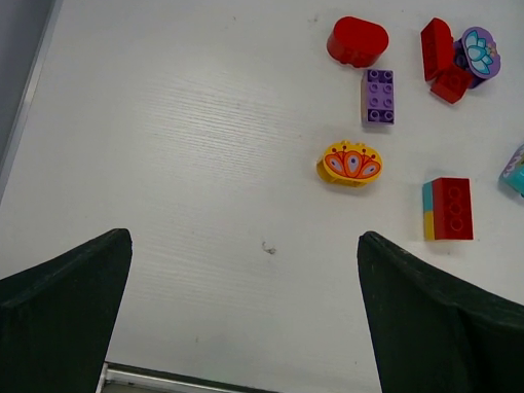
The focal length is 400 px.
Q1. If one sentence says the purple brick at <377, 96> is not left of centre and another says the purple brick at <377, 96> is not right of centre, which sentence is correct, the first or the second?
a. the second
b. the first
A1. b

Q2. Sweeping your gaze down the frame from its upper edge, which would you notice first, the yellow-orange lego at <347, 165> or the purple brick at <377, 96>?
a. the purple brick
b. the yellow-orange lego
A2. a

